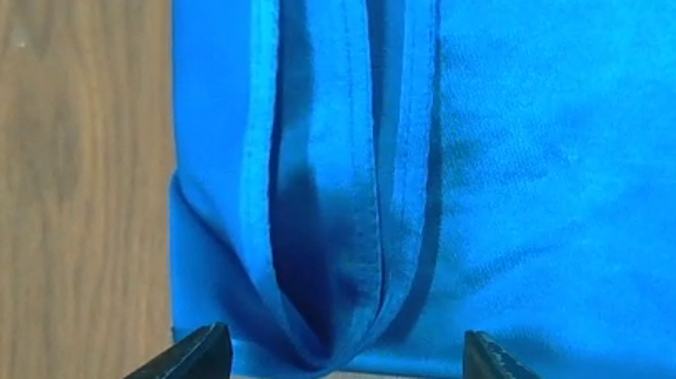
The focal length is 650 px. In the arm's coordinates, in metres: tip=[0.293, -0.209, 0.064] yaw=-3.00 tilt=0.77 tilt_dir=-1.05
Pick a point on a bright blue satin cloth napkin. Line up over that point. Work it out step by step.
Bright blue satin cloth napkin: at (556, 95)
Going straight down, the gripper lands at: (386, 313)
Gap right in the picture ≈ 0.042 m
Gap up in the picture ≈ 0.059 m
Picture right, in the arm's axes = (cos(yaw), sin(yaw)) = (cos(-3.00), sin(-3.00)) = (-0.990, -0.141)
Picture up, in the arm's axes = (-sin(yaw), cos(yaw)) = (0.141, -0.990)
Move = gap right × picture right + gap up × picture up = 0.042 × (-0.990, -0.141) + 0.059 × (0.141, -0.990) = (-0.033, -0.064) m
New position = tip + move = (0.293, -0.209) + (-0.033, -0.064) = (0.260, -0.273) m
Distance to move = √((-0.033)² + (-0.064)²) = 0.072 m
Lined up before moving (within 0.02 m)? 0.072 ≥ 0.02, so no
